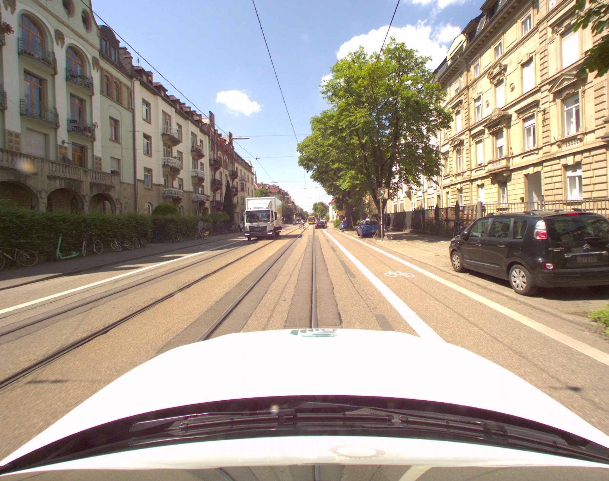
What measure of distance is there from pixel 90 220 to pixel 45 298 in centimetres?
941

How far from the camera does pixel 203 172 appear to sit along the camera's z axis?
139 feet

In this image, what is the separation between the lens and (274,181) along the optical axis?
179 feet

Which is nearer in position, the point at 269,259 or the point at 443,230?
the point at 269,259

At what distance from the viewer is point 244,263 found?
1047 cm

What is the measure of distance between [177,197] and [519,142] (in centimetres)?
3317

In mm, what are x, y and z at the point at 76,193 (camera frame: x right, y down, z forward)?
(-14672, -3022, 18797)

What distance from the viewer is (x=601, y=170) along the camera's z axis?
14140mm

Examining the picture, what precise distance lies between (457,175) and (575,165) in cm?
1303

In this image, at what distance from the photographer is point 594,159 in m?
14.5

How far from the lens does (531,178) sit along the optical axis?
1974 centimetres

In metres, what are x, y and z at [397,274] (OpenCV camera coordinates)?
(2.54, 0.91, 7.99)

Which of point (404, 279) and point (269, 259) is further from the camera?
point (269, 259)

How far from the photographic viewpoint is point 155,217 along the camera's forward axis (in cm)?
2264

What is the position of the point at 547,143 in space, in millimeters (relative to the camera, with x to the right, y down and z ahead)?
(15101, -5958, 17295)

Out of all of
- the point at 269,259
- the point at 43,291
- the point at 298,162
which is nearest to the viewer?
the point at 43,291

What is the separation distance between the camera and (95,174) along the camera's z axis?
22.1 metres

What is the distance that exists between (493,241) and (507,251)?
18.3 inches

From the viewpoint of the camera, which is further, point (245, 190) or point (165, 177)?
point (245, 190)

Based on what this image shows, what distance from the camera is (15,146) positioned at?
53.6ft

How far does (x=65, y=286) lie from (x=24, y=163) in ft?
41.0

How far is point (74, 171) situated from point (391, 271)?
67.4ft

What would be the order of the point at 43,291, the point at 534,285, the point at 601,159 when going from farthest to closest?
the point at 601,159
the point at 43,291
the point at 534,285
